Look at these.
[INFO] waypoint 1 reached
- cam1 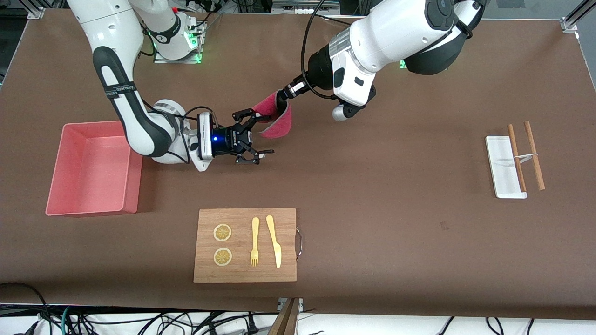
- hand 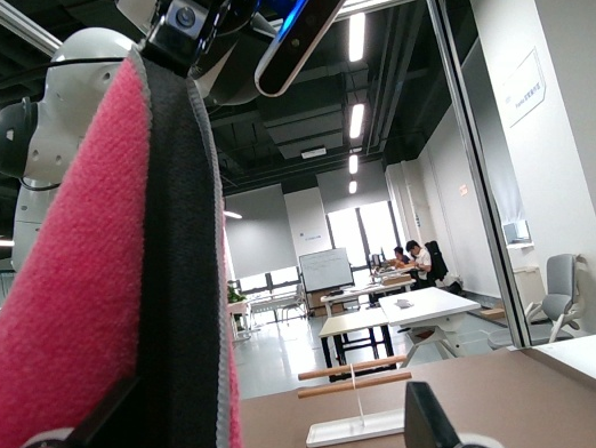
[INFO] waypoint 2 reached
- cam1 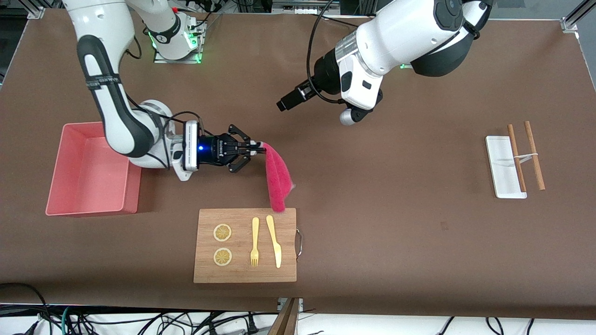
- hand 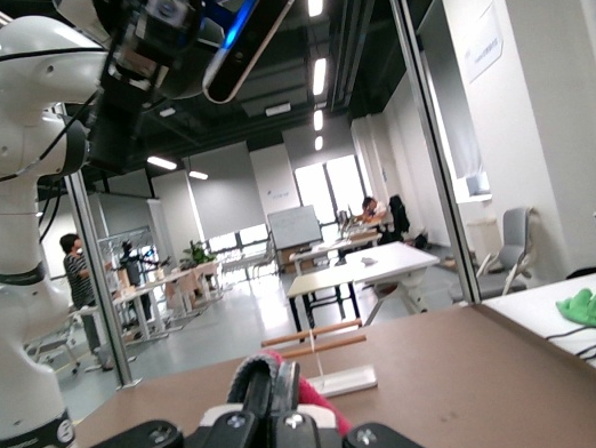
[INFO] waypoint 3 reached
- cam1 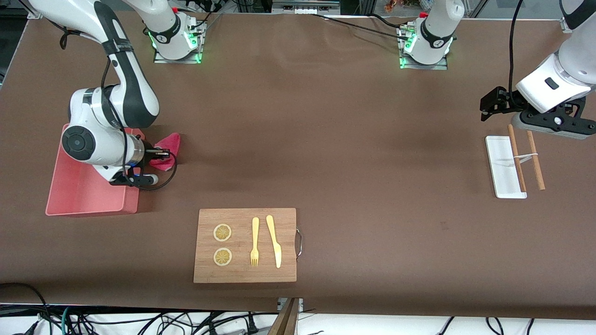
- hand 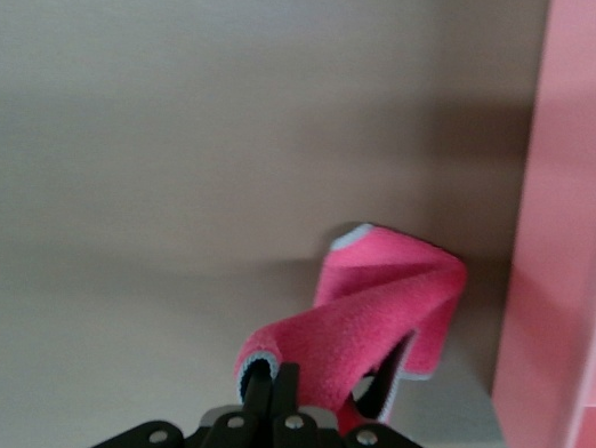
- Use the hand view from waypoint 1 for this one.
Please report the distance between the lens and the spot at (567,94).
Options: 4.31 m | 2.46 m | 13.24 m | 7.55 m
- 2.46 m
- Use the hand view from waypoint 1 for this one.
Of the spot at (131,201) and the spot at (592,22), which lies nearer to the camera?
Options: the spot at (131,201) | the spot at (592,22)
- the spot at (131,201)
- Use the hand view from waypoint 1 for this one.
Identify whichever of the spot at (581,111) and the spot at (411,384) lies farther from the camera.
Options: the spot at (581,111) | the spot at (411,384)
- the spot at (581,111)
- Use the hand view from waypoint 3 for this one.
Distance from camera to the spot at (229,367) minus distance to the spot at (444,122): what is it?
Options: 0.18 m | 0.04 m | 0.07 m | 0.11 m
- 0.07 m
